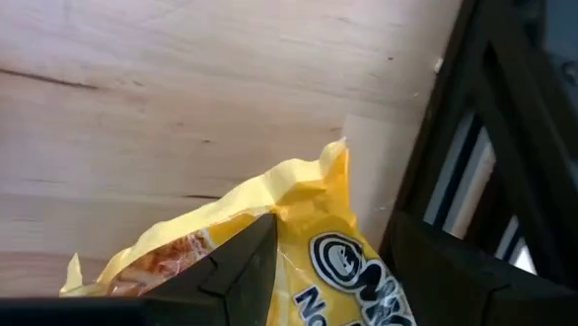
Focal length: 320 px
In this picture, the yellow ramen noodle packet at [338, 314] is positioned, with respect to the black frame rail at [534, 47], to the left.
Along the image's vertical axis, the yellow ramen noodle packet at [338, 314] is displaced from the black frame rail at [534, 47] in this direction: down.
